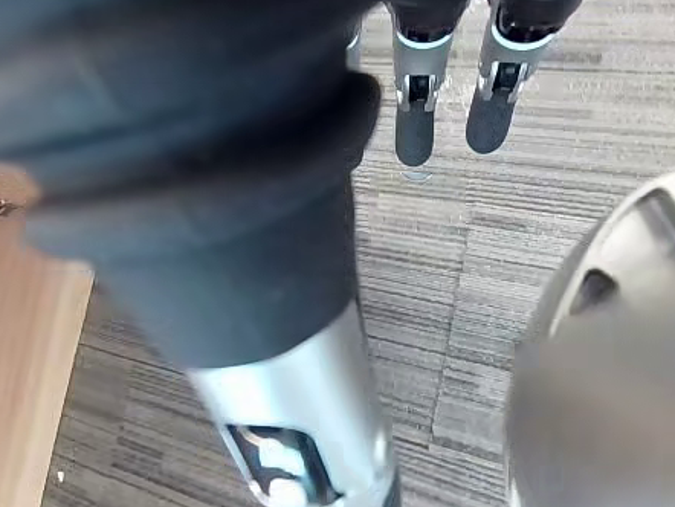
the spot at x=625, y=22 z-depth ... 54.1 centimeters
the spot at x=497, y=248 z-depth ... 55.8 centimeters
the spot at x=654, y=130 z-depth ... 51.6 centimeters
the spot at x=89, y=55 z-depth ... 3.9 centimeters
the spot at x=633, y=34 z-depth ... 53.7 centimeters
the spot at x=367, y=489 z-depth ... 8.1 centimeters
